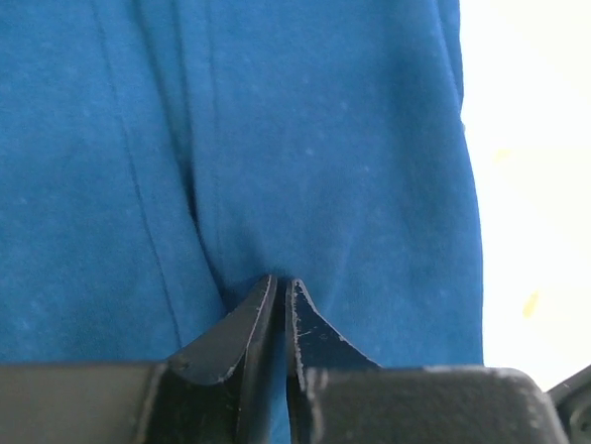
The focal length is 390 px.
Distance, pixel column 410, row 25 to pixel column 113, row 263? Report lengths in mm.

I get 134 millimetres.

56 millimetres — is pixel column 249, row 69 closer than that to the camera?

no

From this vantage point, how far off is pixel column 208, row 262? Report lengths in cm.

I'd estimate 14.0 centimetres.

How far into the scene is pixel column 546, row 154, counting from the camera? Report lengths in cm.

The depth is 18.7 centimetres.

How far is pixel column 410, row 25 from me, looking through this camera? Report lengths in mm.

I'd estimate 141 millimetres.

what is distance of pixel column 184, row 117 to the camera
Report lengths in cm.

The camera is 13.0 centimetres from pixel column 184, row 117.

